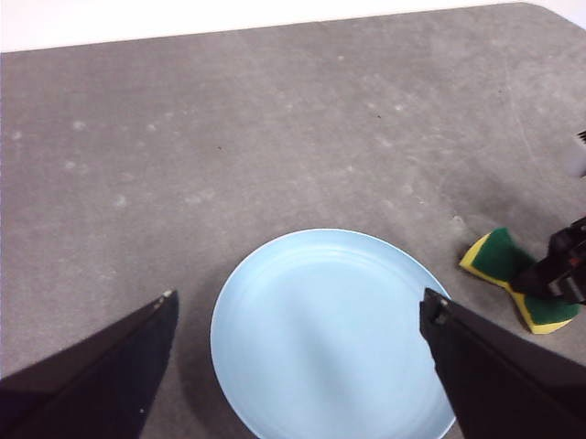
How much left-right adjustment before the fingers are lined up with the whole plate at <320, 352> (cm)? 1.7 cm right
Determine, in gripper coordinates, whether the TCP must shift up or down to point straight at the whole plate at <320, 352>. down
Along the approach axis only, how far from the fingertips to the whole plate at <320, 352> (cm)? 16.0 cm
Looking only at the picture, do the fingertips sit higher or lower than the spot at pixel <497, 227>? lower
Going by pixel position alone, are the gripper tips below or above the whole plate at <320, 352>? above
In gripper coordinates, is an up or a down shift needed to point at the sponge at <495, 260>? down
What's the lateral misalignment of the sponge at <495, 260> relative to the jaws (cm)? 18.3 cm right
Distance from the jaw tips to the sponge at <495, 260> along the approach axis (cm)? 23.9 cm
